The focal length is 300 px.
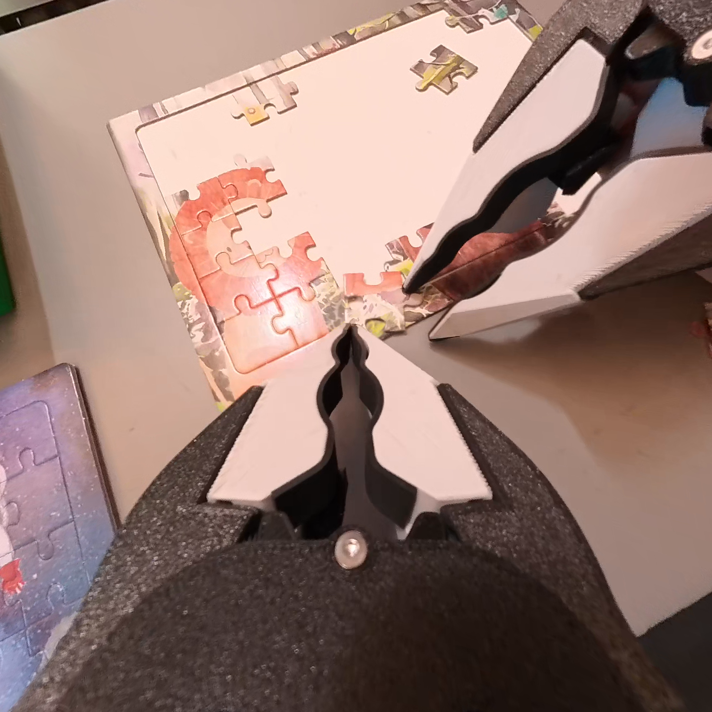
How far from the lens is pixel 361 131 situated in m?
0.193

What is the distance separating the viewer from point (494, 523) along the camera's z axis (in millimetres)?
59

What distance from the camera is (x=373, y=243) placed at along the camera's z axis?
0.566 ft

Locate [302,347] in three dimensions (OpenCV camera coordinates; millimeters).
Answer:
(-28, -5, 158)

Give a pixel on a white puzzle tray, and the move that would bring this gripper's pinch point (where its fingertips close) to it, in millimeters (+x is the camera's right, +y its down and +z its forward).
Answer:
(346,154), offset (-6, -113, 37)

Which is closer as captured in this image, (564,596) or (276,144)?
(564,596)

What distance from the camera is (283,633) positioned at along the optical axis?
4.2cm

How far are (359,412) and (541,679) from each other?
0.113m

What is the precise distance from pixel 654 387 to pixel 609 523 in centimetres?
7.0

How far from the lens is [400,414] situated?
0.277 feet

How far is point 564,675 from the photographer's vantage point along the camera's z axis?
3.9 cm

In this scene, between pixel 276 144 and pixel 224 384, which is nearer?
pixel 224 384

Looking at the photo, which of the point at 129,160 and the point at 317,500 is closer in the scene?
the point at 317,500

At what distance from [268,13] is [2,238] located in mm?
240

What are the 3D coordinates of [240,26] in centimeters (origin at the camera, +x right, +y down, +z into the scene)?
(-8.5, -24.3, 22.0)

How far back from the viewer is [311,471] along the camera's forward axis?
0.224ft

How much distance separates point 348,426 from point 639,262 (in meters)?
0.122

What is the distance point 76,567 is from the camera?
130mm
